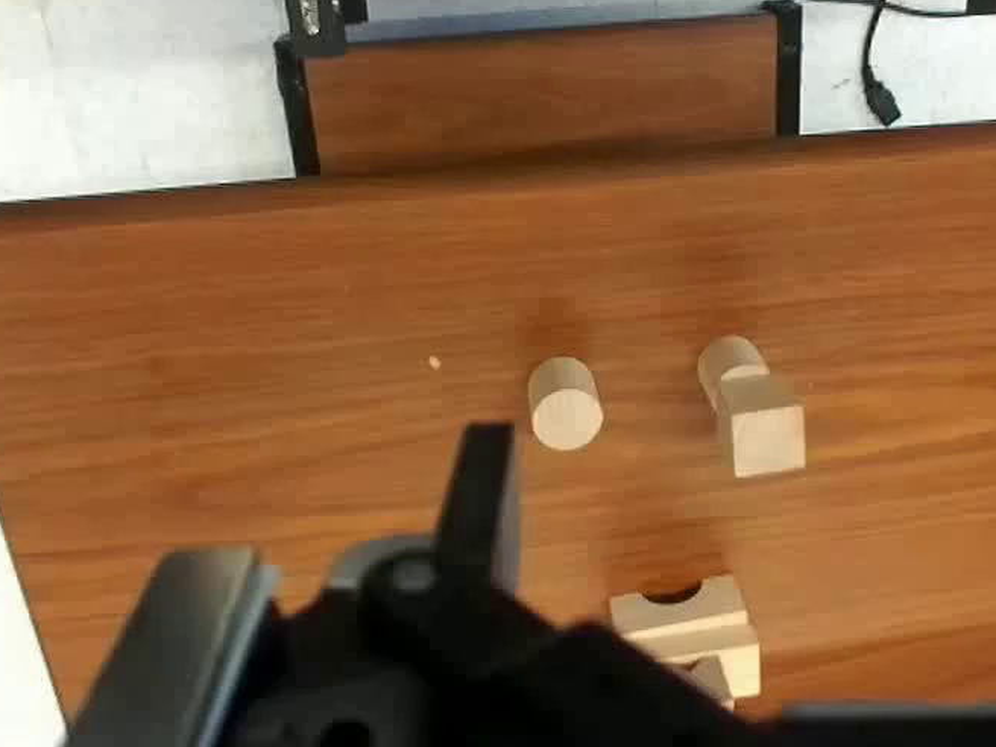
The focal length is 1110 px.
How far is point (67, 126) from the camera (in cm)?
113.9
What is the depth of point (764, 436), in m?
0.44
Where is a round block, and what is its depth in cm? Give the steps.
Pixel: (565, 404)
Edges: (552, 359), (574, 448)
Size in pixels = √((574 - 552)² + (448 - 359)²) = 92 px
Real size ≈ 3.9 cm
Depth = focal length × real size / size in pixels = 1110 × 3.9 / 92 = 47.1 cm
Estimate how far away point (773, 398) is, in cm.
44.3
